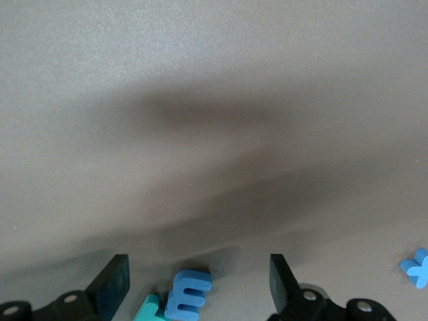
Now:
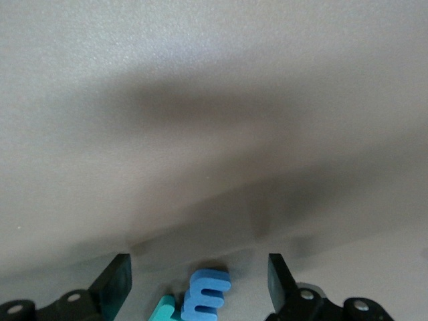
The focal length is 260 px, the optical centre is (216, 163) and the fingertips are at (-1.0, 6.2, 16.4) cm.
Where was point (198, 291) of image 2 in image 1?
[181, 290]
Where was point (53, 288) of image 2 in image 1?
[50, 286]
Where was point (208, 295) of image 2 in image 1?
[191, 294]
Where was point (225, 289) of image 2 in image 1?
[206, 289]
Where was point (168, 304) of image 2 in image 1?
[153, 302]
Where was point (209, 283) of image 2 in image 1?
[191, 282]
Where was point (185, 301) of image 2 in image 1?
[169, 300]
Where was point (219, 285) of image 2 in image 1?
[200, 285]
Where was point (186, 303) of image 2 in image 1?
[170, 302]
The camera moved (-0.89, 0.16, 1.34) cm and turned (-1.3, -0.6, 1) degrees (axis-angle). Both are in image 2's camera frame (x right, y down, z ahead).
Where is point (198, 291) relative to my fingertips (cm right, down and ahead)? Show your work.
In image 1: (181, 290)
Lens distortion: small
Corrected for the turn = (181, 290) rotated by (1.3, 0.6, -1) degrees = (186, 283)
Disparity in x = 186 - 198 = -12 px
Pixels from centre = 186 - 216 = -30 px
Depth = (focal length * move right - pixels from centre * move ahead) / disparity = (260 * (-0.89) - (-30) * 1.34) / (-12) = (-231.4 - (-40.2)) / (-12) = -191.2 / (-12) = 15.9 cm
Right of the camera = (x - centre x) * depth / focal length = (198 - 216) * 15.9 / 260 = -1.1 cm
Down from the camera = (y - centre y) * depth / focal length = (291 - 163) * 15.9 / 260 = 7.8 cm
From the fingertips = (right, down, depth) - fingertips = (-1.1, 7.8, 15.9) - (-1.0, 6.2, 16.4) = (-0.1, 1.6, -0.5) cm
Would closing now pinch that exact spot? maybe
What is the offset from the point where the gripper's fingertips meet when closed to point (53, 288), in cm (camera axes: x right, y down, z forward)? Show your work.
In image 1: (50, 286)
Lens distortion: small
Corrected for the turn = (50, 286) rotated by (1.3, 0.6, -1) degrees = (58, 281)
Disparity in y = 281 - 288 = -7 px, too small to triangulate
Depth ≈ 15.3 cm
Right of the camera ≈ -9.7 cm
Down from the camera ≈ 7.5 cm
From the fingertips = (right, down, depth) - fingertips = (-9.7, 7.5, 15.3) - (-1.0, 6.2, 16.4) = (-8.7, 1.3, -1.1) cm
Would closing now pinch that exact spot? no
